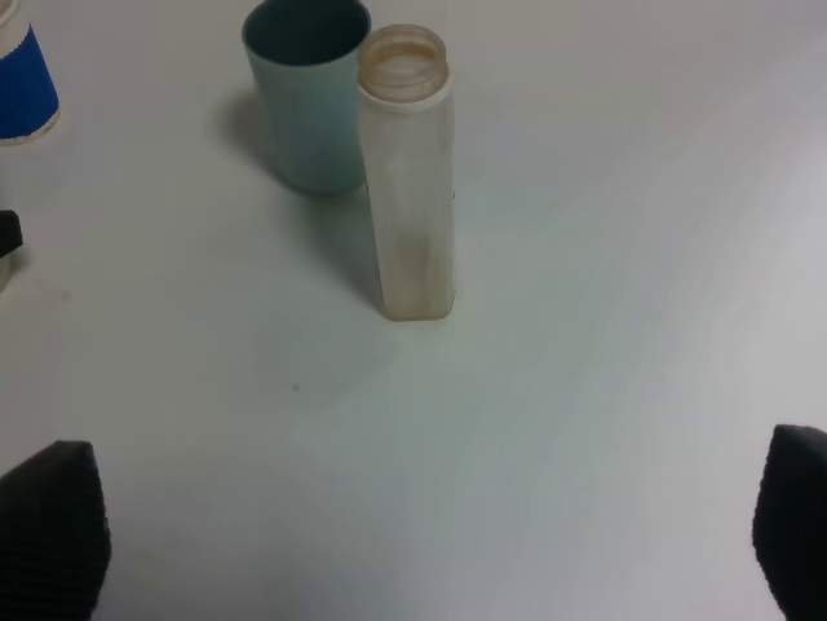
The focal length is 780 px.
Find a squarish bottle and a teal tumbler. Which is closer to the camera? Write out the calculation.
Squarish bottle: at (411, 181), depth ≈ 33.4 cm
Teal tumbler: at (306, 89), depth ≈ 40.7 cm
Comparison: 33.4 < 40.7
Closer: squarish bottle
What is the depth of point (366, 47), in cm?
31.6
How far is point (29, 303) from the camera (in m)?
0.418
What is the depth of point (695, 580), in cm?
32.7
